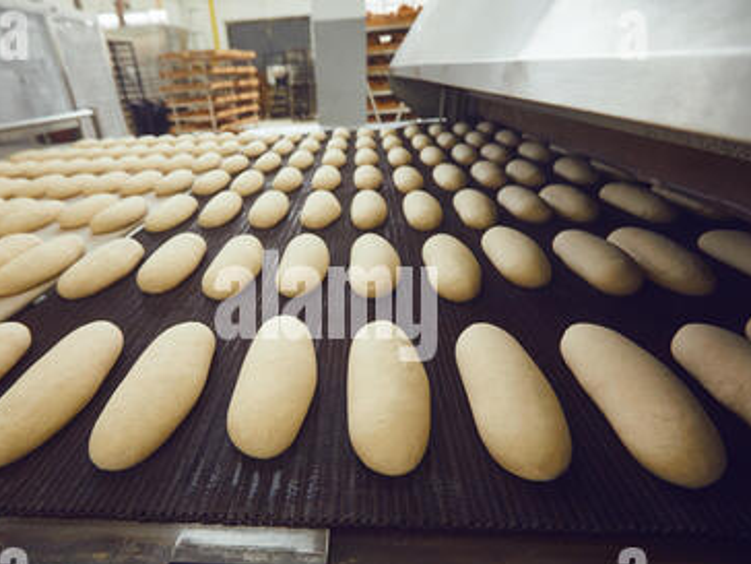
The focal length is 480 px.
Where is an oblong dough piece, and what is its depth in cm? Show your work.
Location: (646, 405)
Opposite edges: (570, 327), (714, 480)
Size in the image = √((714 − 570)² + (480 − 327)²) = 210 px
Physical size ≈ 20.0 cm
Distance = focal length × physical size / size in the image = 480 × 20.0 / 210 = 45.7 cm
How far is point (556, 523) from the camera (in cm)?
42.1
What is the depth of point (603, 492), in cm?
43.6
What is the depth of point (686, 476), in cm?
43.2
